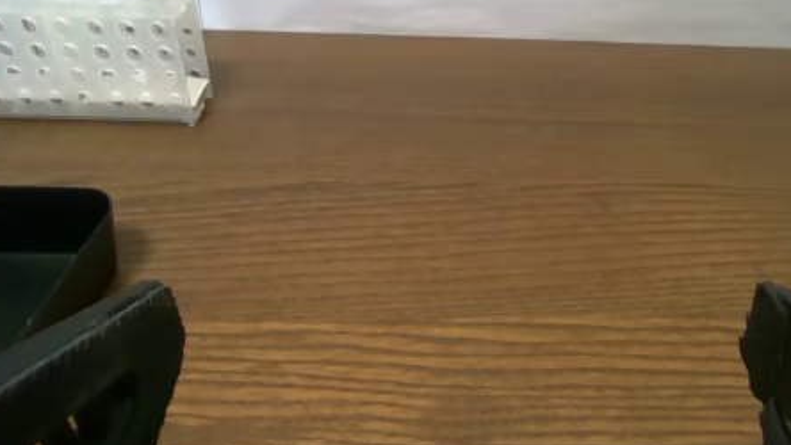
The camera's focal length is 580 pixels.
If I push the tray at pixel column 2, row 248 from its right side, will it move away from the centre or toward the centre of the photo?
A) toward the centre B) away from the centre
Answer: B)
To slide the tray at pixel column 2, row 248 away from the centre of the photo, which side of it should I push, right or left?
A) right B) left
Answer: A)
